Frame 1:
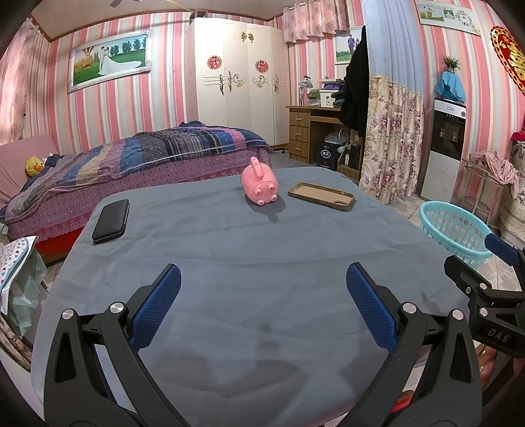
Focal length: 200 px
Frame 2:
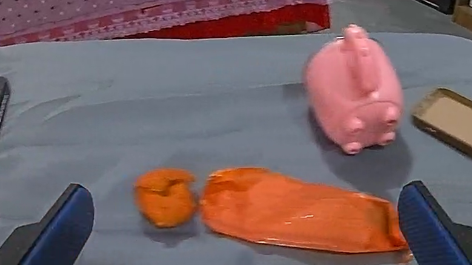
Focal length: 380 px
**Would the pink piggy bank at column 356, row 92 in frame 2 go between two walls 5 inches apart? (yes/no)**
Yes

